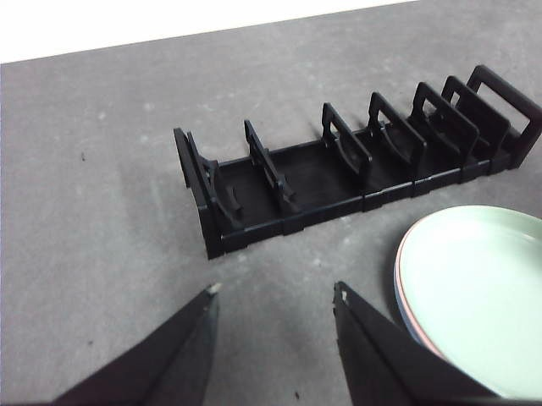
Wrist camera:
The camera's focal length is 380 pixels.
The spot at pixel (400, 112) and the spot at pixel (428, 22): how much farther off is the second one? approximately 19.2 cm
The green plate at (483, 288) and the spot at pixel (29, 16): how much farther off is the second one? approximately 22.1 cm
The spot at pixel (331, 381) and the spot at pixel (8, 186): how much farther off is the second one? approximately 13.4 cm
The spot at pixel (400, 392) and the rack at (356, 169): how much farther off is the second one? approximately 35.1 cm
